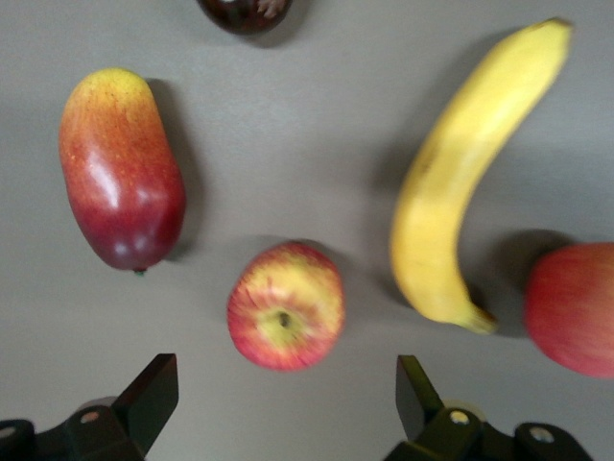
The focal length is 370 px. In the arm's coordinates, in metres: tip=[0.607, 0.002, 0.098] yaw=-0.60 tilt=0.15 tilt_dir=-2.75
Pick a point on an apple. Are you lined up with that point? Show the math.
Apple: at (286, 306)
Where the gripper would land: (298, 326)
Offset right in the image: about -0.006 m
Offset up in the image: about 0.013 m
Image right, in the arm's axes = (cos(yaw), sin(yaw)) = (cos(-0.60), sin(-0.60)) = (0.825, -0.565)
Image up, in the arm's axes = (-sin(yaw), cos(yaw)) = (0.565, 0.825)
Move = offset right * image right + offset up * image up = -0.006 * (0.825, -0.565) + 0.013 * (0.565, 0.825) = (0.002, 0.014) m
Goal = tip + move = (0.607, 0.002) + (0.002, 0.014) = (0.609, 0.016) m
Length of the move = sqrt(0.002^2 + 0.014^2) = 0.014 m
Lined up (within 0.02 m)? 0.014 < 0.02, so yes
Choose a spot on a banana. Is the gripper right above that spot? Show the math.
Banana: at (463, 173)
Where the gripper would land: (298, 326)
Offset right in the image: about 0.092 m
Offset up in the image: about 0.083 m
Image right, in the arm's axes = (cos(yaw), sin(yaw)) = (cos(-0.60), sin(-0.60)) = (0.825, -0.565)
Image up, in the arm's axes = (-sin(yaw), cos(yaw)) = (0.565, 0.825)
Move = offset right * image right + offset up * image up = 0.092 * (0.825, -0.565) + 0.083 * (0.565, 0.825) = (0.123, 0.016) m
Goal = tip + move = (0.607, 0.002) + (0.123, 0.016) = (0.730, 0.018) m
Length of the move = sqrt(0.123^2 + 0.016^2) = 0.124 m
Lined up (within 0.02 m)? 0.124 >= 0.02, so no
